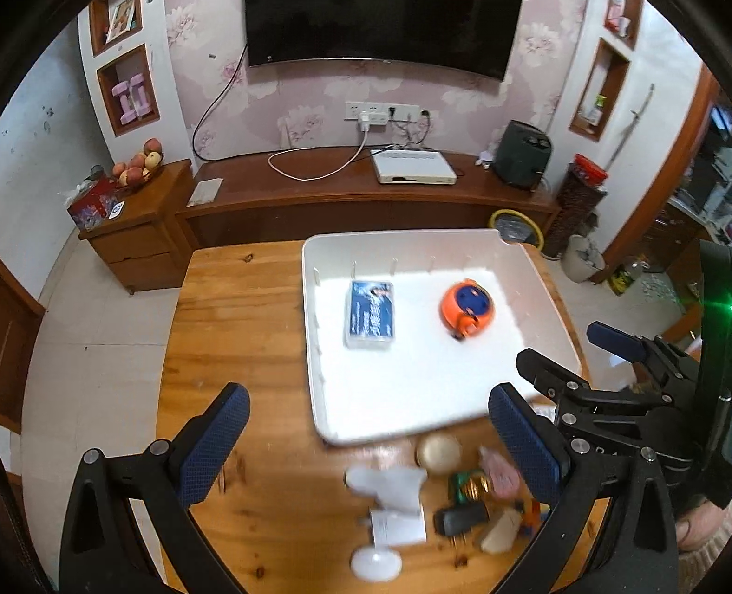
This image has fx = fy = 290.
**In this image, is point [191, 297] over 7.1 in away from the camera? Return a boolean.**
true

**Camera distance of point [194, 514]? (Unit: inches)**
It's about 8.4 in away.

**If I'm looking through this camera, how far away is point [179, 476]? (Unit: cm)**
Depth: 5.4 cm.

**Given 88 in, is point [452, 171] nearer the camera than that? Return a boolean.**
true

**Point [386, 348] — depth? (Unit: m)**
Its depth is about 0.357 m.

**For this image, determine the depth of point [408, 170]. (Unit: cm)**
Point [408, 170] sits about 103.8 cm away.

